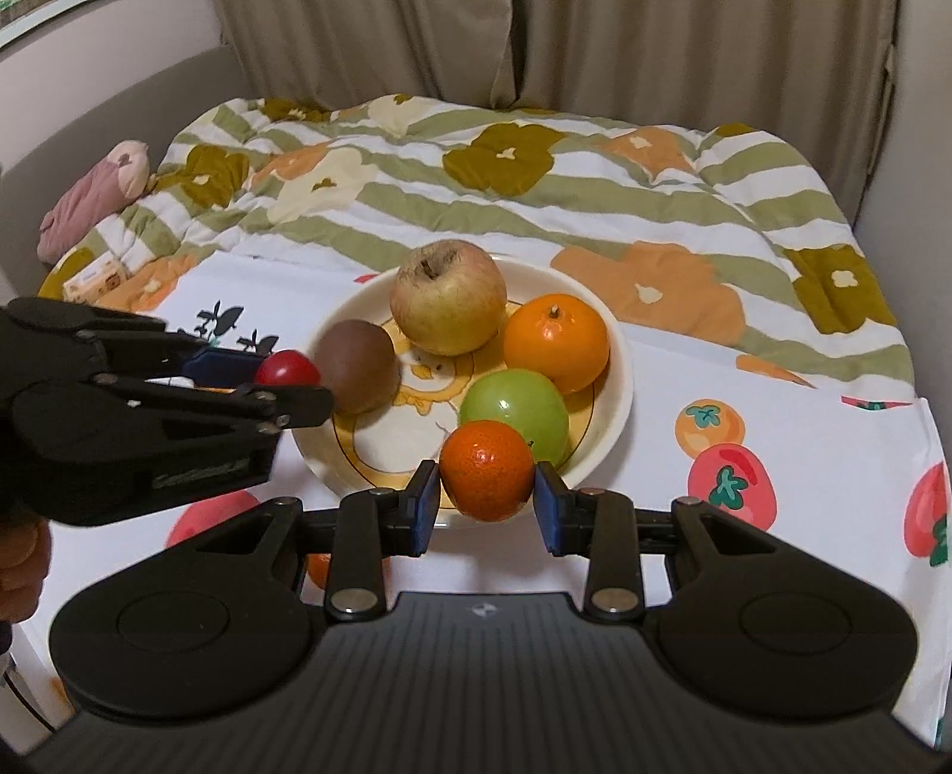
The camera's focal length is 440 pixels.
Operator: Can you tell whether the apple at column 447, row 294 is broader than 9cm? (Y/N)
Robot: N
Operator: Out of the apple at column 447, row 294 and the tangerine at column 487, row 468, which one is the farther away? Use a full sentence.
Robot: Comparing the tangerine at column 487, row 468 and the apple at column 447, row 294, the more distant object is the apple.
